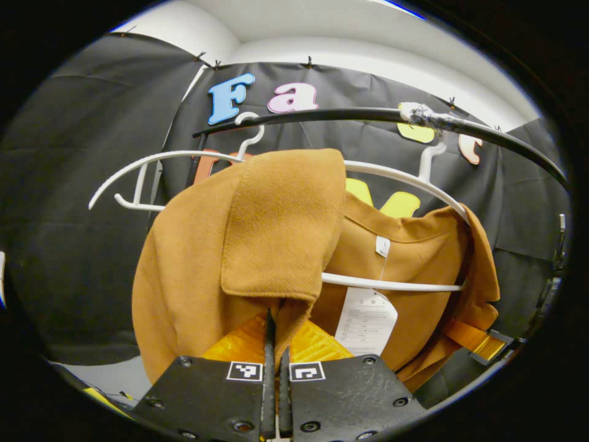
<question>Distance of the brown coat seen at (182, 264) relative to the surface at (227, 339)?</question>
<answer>About 5.2 centimeters apart.</answer>
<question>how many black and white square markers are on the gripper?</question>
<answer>Two</answer>
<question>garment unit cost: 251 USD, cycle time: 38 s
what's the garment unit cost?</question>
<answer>251 USD</answer>
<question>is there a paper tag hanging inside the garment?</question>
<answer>Yes, a white one</answer>
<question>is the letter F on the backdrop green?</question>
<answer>No, the F is blue.</answer>
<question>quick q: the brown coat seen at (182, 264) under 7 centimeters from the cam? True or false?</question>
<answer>false</answer>
